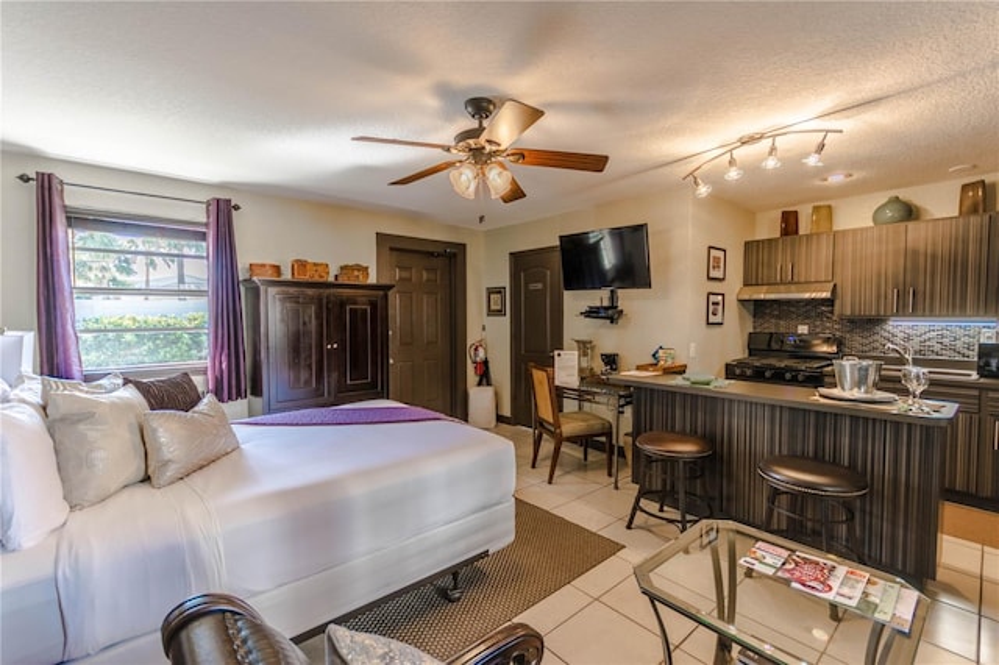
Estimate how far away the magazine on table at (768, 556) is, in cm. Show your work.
Opposite edges: (739, 562), (791, 551)
Real span ≈ 21.2 cm
Span in pixels = sqrt((791 - 739)^2 + (562 - 551)^2) = 53 px
Focal length ≈ 430 px
Distance = focal length * real span / span in pixels = 430 * 21.2 / 53 = 172.0 cm
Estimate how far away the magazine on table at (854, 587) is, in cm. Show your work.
Opposite edges: (858, 570), (844, 605)
Real span ≈ 13.0 cm
Span in pixels = sqrt((858 - 844)^2 + (605 - 570)^2) = 38 px
Distance = focal length * real span / span in pixels = 430 * 13.0 / 38 = 147.1 cm
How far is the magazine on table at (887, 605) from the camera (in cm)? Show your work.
Opposite edges: (894, 583), (882, 622)
Real span ≈ 13.3 cm
Span in pixels = sqrt((894 - 882)^2 + (622 - 583)^2) = 41 px
Distance = focal length * real span / span in pixels = 430 * 13.3 / 41 = 139.5 cm
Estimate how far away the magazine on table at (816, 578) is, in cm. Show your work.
Opposite edges: (782, 565), (839, 586)
Real span ≈ 22.2 cm
Span in pixels = sqrt((839 - 782)^2 + (586 - 565)^2) = 61 px
Distance = focal length * real span / span in pixels = 430 * 22.2 / 61 = 156.5 cm
